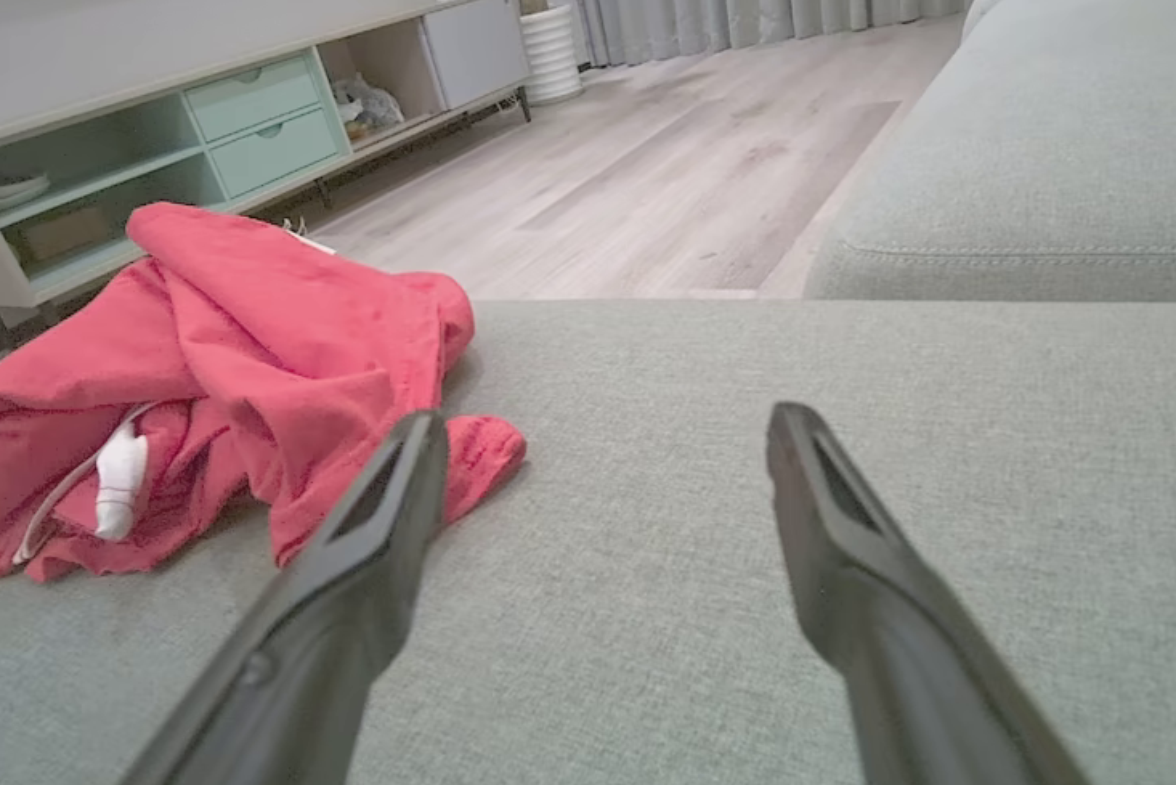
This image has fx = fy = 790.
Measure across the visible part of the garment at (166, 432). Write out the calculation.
Physical span ≈ 18.9 cm
Opposite edges: (28, 575), (339, 255)
Apparent span = √((339 - 28)² + (575 - 255)²) = 446 px
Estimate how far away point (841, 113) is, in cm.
214.6
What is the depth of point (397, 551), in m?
0.084
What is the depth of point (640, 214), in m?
1.773
